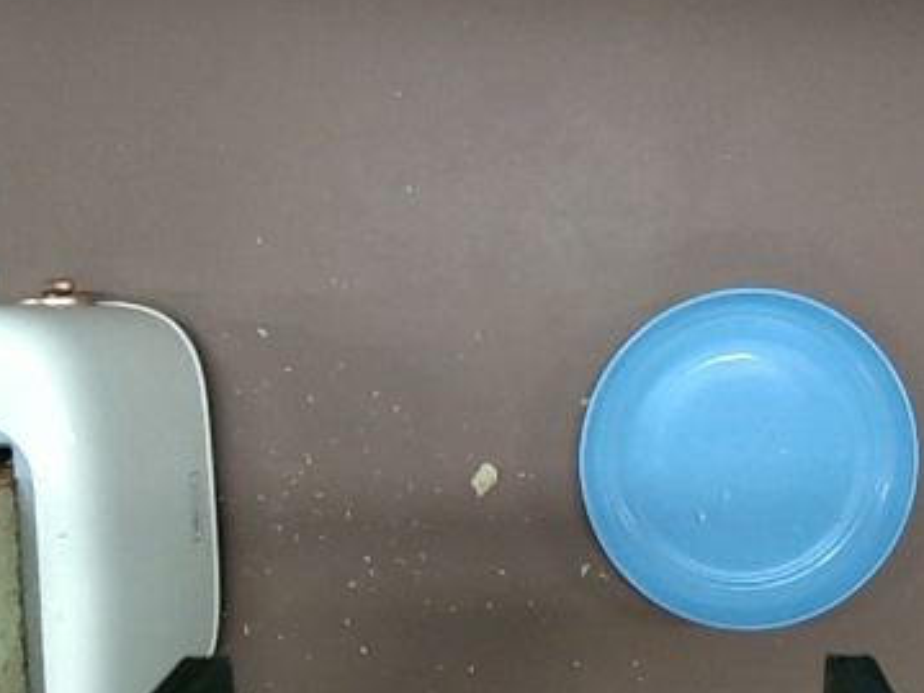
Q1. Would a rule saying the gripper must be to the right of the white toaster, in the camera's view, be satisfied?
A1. yes

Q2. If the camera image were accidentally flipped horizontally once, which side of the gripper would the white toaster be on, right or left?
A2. right

